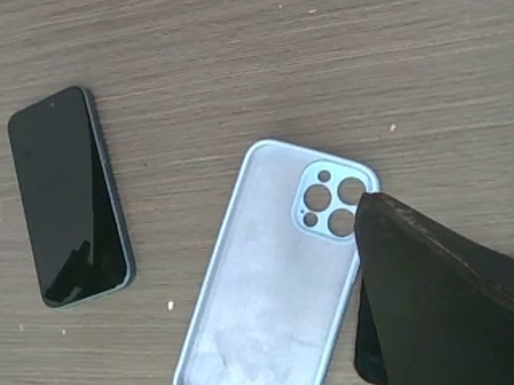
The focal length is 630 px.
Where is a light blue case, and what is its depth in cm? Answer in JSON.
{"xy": [280, 279], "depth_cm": 36.6}
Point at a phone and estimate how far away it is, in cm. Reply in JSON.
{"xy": [69, 198], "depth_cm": 43.0}
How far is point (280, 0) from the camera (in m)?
0.41
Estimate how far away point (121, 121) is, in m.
0.44
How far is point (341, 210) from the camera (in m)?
0.36
